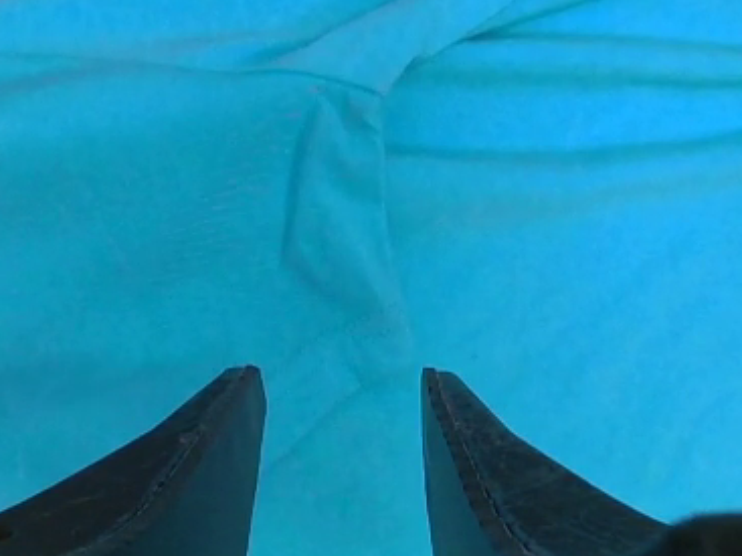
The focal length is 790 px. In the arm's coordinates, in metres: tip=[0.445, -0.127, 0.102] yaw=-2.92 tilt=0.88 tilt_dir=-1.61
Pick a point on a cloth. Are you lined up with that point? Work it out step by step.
Cloth: pixel (623, 134)
Spot straight below the gripper: (271, 344)
Error right in the picture ≈ 0.118 m
Error up in the picture ≈ 0.064 m
Picture right, in the arm's axes = (cos(yaw), sin(yaw)) = (cos(-2.92), sin(-2.92)) = (-0.976, -0.220)
Picture up, in the arm's axes = (-sin(yaw), cos(yaw)) = (0.220, -0.976)
Move = error right · picture right + error up · picture up = 0.118 · (-0.976, -0.220) + 0.064 · (0.220, -0.976) = (-0.101, -0.088) m
New position = tip + move = (0.445, -0.127) + (-0.101, -0.088) = (0.344, -0.215) m
Distance to move = √((-0.101)² + (-0.088)²) = 0.134 m
Lined up (within 0.02 m)? 0.134 ≥ 0.02, so no
